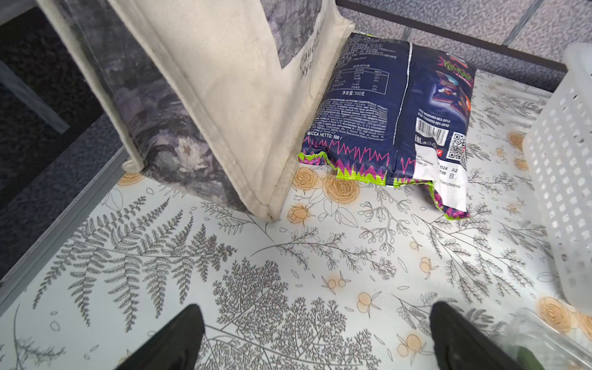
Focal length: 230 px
Operator: From where this photo was taken, how far away is the spot at pixel [239, 222] (metres)? Roughly is fine. Just the number.
Robot: 0.23
Operator: distance from camera to the spot at pixel [581, 323] (metres)? Roughly is fine. Just the number.
Robot: 0.19
Operator: How far does the spot at pixel [531, 154] sit from the spot at pixel [239, 222] (metres)? Roughly is fine. Just the number.
Robot: 0.34
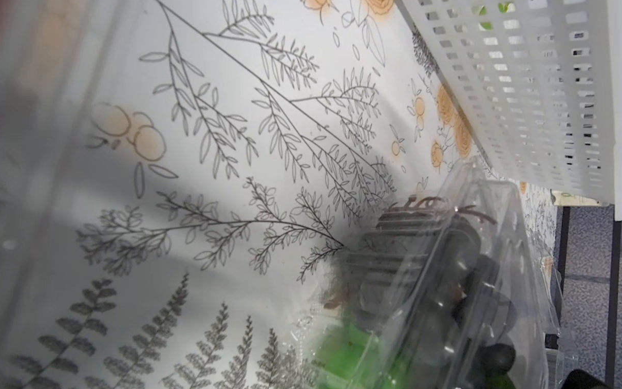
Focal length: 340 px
Operator: From where this photo was taken, how far away is the spot at pixel [206, 140] (metres)? Roughly is fine. Just the number.
Robot: 0.12
Operator: distance from camera to the spot at pixel [203, 47] (metres)? Roughly is fine. Just the number.
Robot: 0.12
Operator: How far does the spot at pixel [159, 166] sit from the spot at pixel [206, 140] (metres)? Roughly is fine. Just the number.
Robot: 0.02
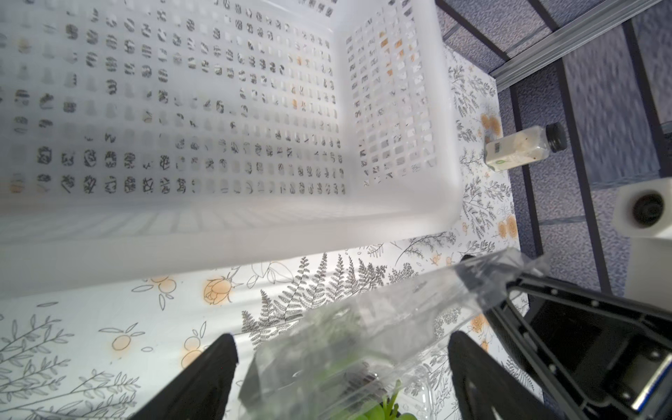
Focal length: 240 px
Operator: From where this photo was taken, how far away is the spot at pixel [406, 118] (metres)? Roughly is fine. Just the number.
Robot: 0.21
Operator: distance from camera to the spot at pixel [428, 183] (metres)? Roughly is fine. Just the number.
Robot: 0.20
Operator: How far does the spot at pixel [428, 183] sit from the spot at pixel [430, 376] (metres)? Roughly is fine. Just the number.
Robot: 0.23
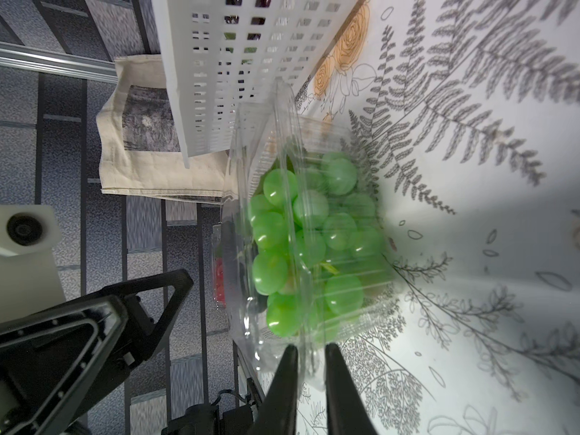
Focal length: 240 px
Operator: From where this photo was taken, how far away is the spot at pixel [169, 180] (metres)? Roughly is fine. Just the number.
Robot: 0.60
Operator: distance from camera to the spot at pixel [211, 395] (metres)? Roughly is fine. Just the number.
Robot: 0.72
Operator: How far does the spot at pixel [169, 180] sit from the spot at pixel [206, 235] (metres)? Roughly is fine. Just the number.
Robot: 0.21
